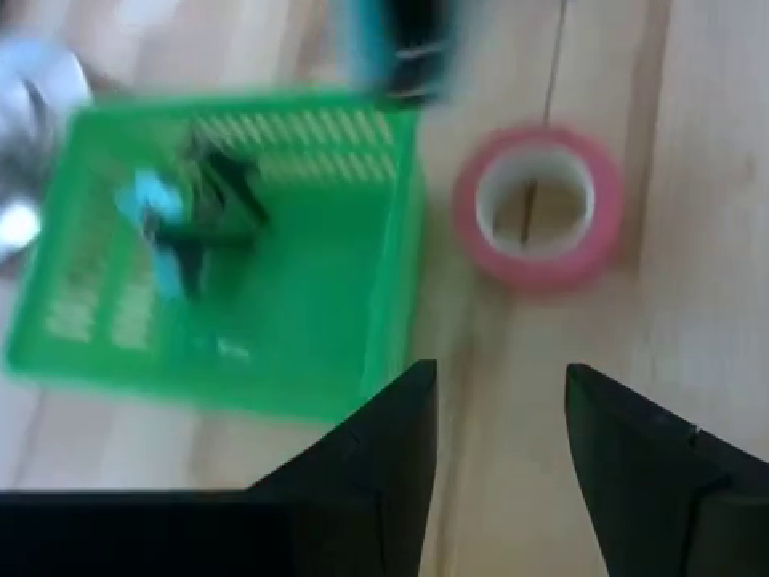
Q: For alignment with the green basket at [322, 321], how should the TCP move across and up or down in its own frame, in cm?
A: left by 6.7 and down by 3.2
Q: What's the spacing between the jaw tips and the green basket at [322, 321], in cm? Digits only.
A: 13.1
